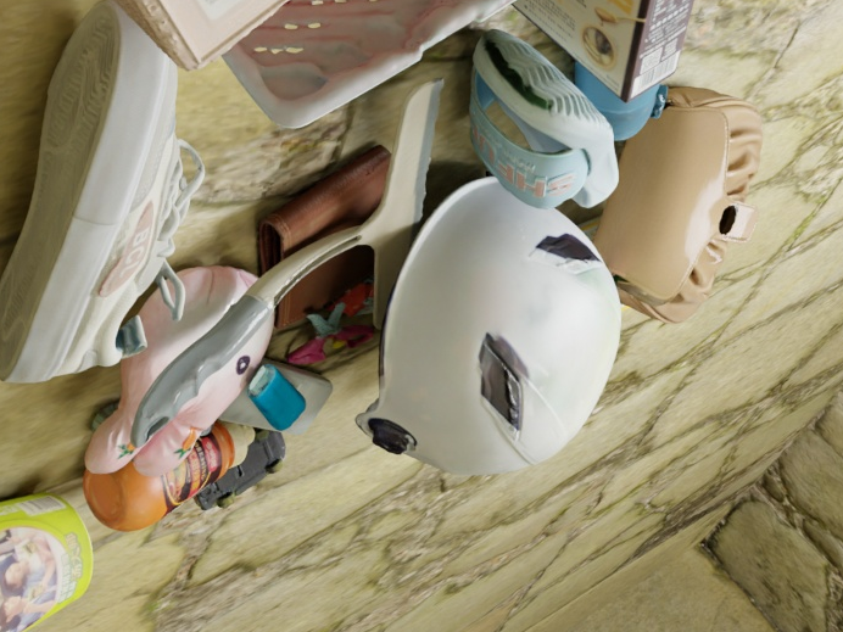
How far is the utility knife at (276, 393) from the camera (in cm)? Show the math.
Opposite edges: (255, 373), (296, 421)
True size across the view ≈ 4.5 cm
Size in the image = sqrt((296 - 255)^2 + (421 - 373)^2) = 63 px
Focal length ≈ 1120 px
Depth = focal length * true size / size in the image = 1120 * 4.5 / 63 = 80.0 cm
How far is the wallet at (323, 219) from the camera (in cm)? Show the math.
Opposite edges: (385, 147), (277, 326)
True size across the view ≈ 14.4 cm
Size in the image = sqrt((385 - 277)^2 + (326 - 147)^2) = 209 px
Depth = focal length * true size / size in the image = 1120 * 14.4 / 209 = 77.2 cm
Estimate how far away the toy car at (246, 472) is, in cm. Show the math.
Opposite edges: (279, 432), (207, 510)
True size across the view ≈ 8.8 cm
Size in the image = sqrt((279 - 207)^2 + (510 - 432)^2) = 106 px
Depth = focal length * true size / size in the image = 1120 * 8.8 / 106 = 93.0 cm
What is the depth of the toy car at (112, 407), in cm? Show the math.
Opposite edges: (92, 412), (197, 445)
True size across the view ≈ 7.8 cm
Size in the image = sqrt((197 - 92)^2 + (445 - 412)^2) = 110 px
Depth = focal length * true size / size in the image = 1120 * 7.8 / 110 = 79.4 cm
